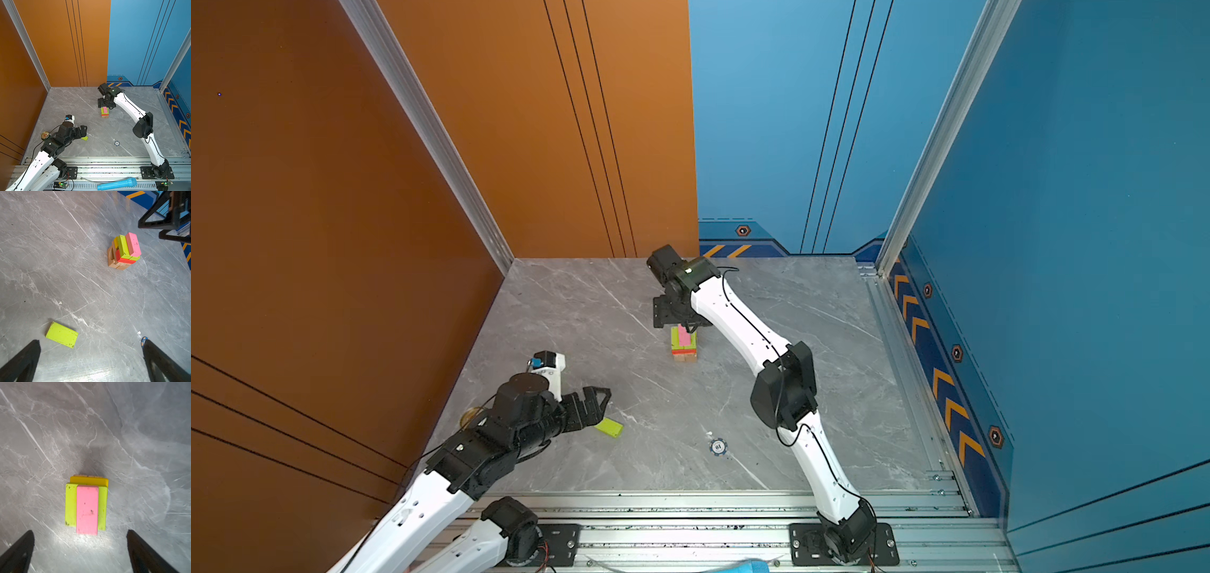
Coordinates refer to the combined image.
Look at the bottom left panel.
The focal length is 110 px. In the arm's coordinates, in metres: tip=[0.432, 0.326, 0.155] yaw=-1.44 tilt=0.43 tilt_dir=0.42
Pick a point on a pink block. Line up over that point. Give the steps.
Pink block: at (87, 509)
Spot straight below the gripper: (83, 514)
Gap right in the image: about 0.005 m
Gap up in the image: about 0.006 m
Image right, in the arm's axes = (cos(yaw), sin(yaw)) = (cos(-1.44), sin(-1.44)) = (0.130, -0.991)
Image up, in the arm's axes = (-sin(yaw), cos(yaw)) = (0.991, 0.130)
Move = gap right * image right + gap up * image up = 0.005 * (0.130, -0.991) + 0.006 * (0.991, 0.130) = (0.007, -0.004) m
Target = tip + move = (0.432, 0.326) + (0.007, -0.004) = (0.439, 0.322) m
Distance to move = sqrt(0.007^2 + (-0.004)^2) = 0.008 m
Already lined up (within 0.02 m)? 0.008 < 0.02, so yes
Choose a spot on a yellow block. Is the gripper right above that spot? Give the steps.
Yellow block: at (89, 480)
Spot straight below the gripper: (83, 514)
Gap right in the image: about 0.006 m
Gap up in the image: about 0.038 m
Image right, in the arm's axes = (cos(yaw), sin(yaw)) = (cos(-1.44), sin(-1.44)) = (0.130, -0.991)
Image up, in the arm's axes = (-sin(yaw), cos(yaw)) = (0.991, 0.130)
Move = gap right * image right + gap up * image up = 0.006 * (0.130, -0.991) + 0.038 * (0.991, 0.130) = (0.038, -0.001) m
Target = tip + move = (0.432, 0.326) + (0.038, -0.001) = (0.470, 0.325) m
Distance to move = sqrt(0.038^2 + (-0.001)^2) = 0.038 m
Lined up (within 0.02 m)? 0.038 >= 0.02, so no
